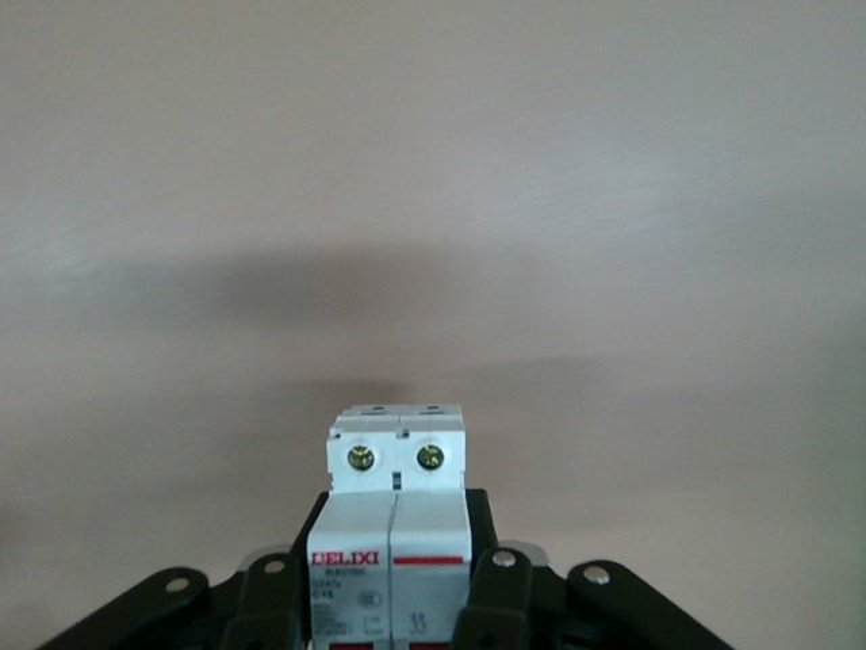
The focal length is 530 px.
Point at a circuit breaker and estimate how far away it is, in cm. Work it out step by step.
Position in the image: (389, 542)
Edges: (313, 527), (468, 527)
Size in pixels = 468 - 313 = 155 px
True size ≈ 3.6 cm
Depth = focal length × true size / size in pixels = 530 × 3.6 / 155 = 12.3 cm
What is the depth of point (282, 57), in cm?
20.7
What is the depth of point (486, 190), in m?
0.214
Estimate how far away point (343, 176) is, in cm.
21.4
